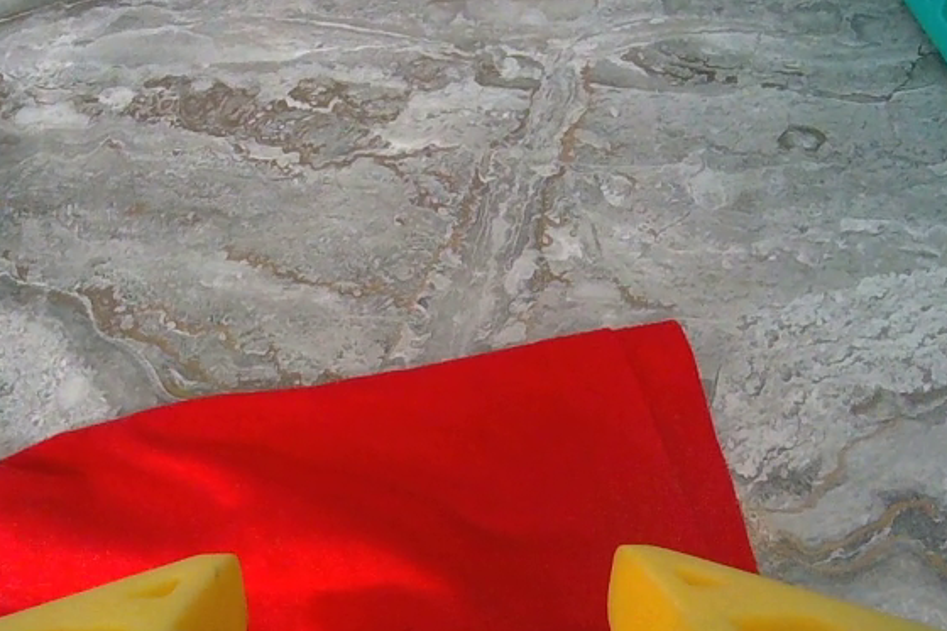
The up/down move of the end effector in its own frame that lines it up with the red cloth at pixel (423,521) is 5.0 cm down.
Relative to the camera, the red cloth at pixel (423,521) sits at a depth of 17.7 cm.
